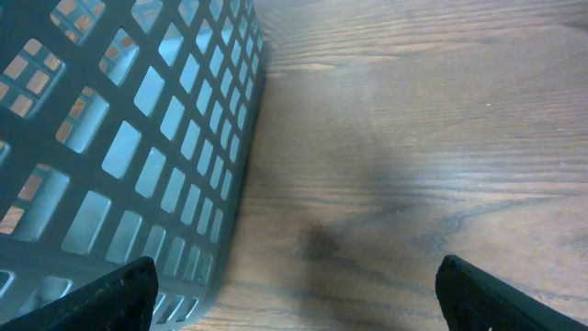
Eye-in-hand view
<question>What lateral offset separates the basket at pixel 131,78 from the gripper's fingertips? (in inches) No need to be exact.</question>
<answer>3 in to the left or so.</answer>
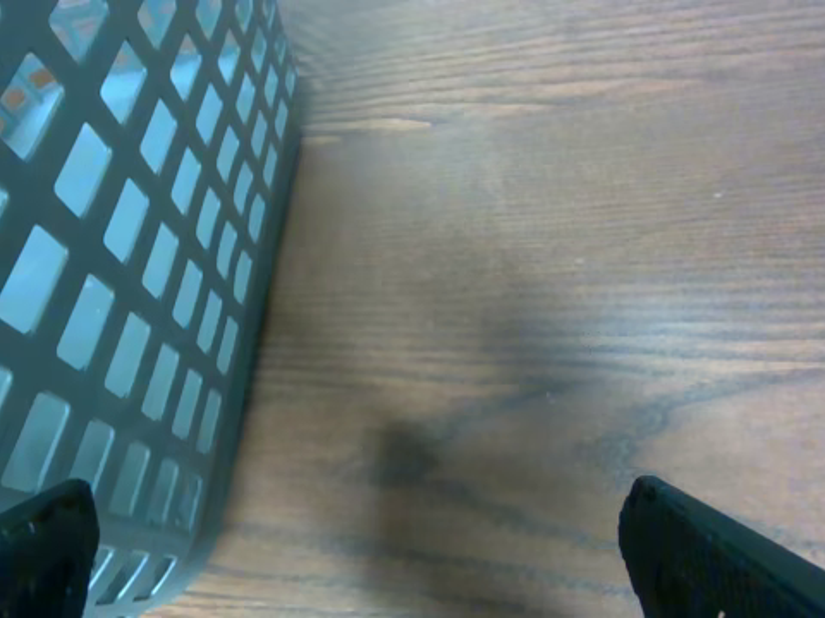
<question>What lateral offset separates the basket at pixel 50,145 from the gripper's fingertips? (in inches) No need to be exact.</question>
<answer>3 in to the left or so.</answer>
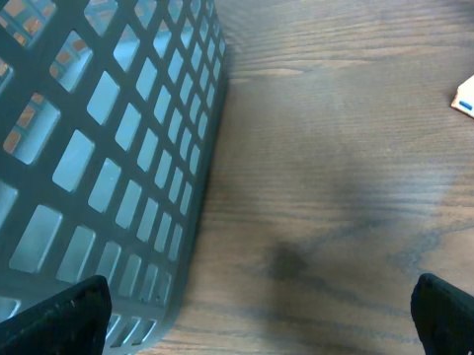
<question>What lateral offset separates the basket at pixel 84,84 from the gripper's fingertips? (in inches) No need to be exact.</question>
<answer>3 in to the left or so.</answer>
